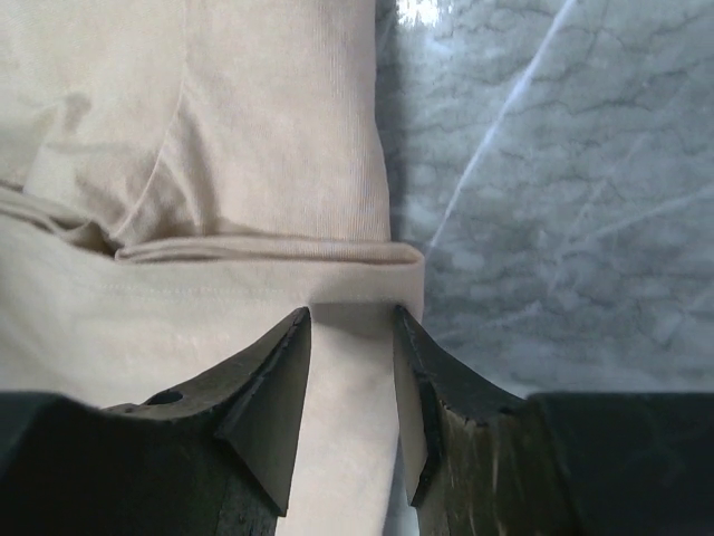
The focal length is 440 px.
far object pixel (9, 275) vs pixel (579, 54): pixel (9, 275)
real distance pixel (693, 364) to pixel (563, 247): 2.1 inches
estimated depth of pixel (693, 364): 5.2 inches
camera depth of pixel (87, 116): 5.9 inches
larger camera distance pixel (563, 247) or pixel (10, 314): pixel (10, 314)
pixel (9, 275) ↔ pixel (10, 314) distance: 1.0 inches
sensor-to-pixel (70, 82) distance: 6.0 inches
